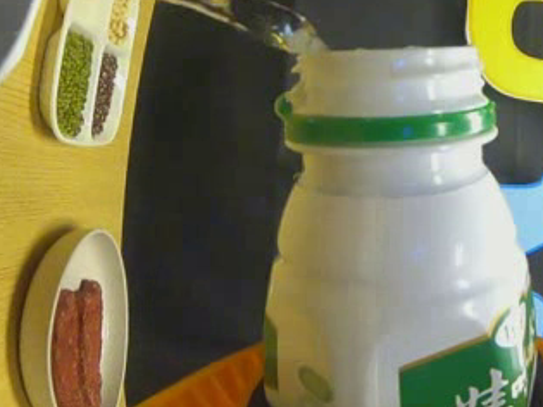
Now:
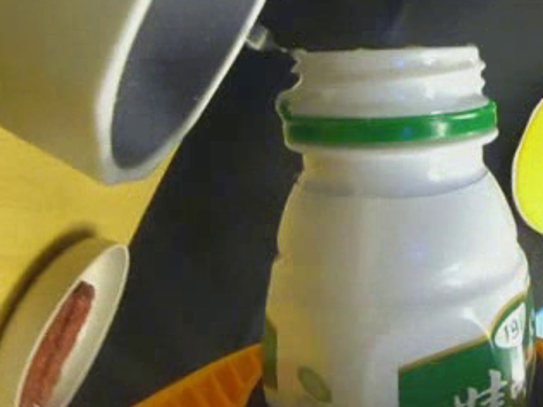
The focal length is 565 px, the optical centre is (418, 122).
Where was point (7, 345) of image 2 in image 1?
[28, 359]
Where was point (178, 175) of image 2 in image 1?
[147, 135]
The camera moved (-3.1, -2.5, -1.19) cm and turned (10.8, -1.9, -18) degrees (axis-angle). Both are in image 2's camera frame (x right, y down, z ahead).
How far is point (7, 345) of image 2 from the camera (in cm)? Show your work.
Same point in image 1: (28, 359)
Lens distortion: too large to triangulate
Depth ~ 25.1 cm
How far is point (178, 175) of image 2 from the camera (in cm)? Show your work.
Same point in image 1: (147, 135)
Lens distortion: too large to triangulate
Depth ~ 75.6 cm
